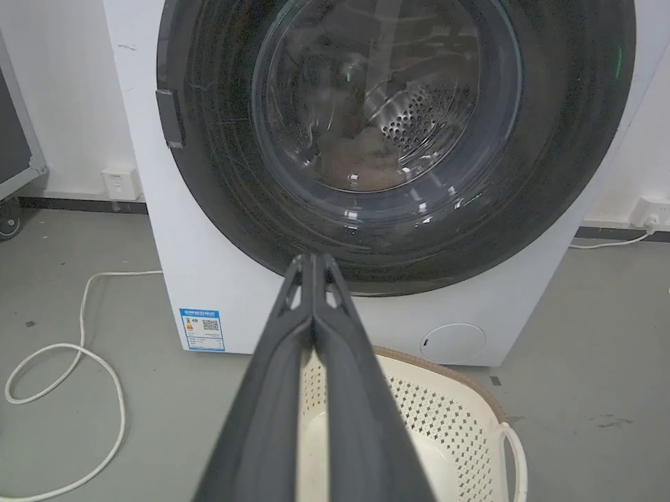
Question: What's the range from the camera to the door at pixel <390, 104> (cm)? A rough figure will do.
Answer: 43

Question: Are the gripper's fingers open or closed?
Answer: Closed, with the tips together

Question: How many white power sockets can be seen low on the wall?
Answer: There are two white power sockets.

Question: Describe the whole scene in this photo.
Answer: A white front-loading washing machine with a large dark round door stands on a grey floor against a white wall. A cream basket with small holes sits in front of it, partly hidden by the dark gripper. A white cable lies curled on the floor to the left.

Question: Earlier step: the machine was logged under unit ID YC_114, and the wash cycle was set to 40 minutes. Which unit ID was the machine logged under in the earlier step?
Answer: YC_114

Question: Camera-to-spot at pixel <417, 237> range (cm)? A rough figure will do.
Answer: 45

